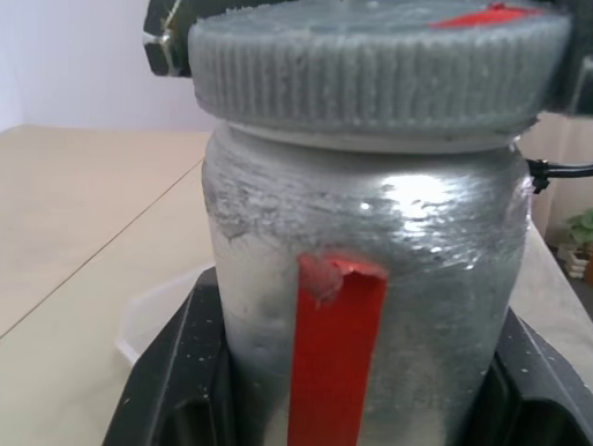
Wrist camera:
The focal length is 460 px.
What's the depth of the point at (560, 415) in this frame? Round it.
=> ~0.06 meters
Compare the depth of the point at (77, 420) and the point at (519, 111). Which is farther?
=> The point at (77, 420)
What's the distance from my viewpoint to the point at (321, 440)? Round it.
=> ~0.06 meters
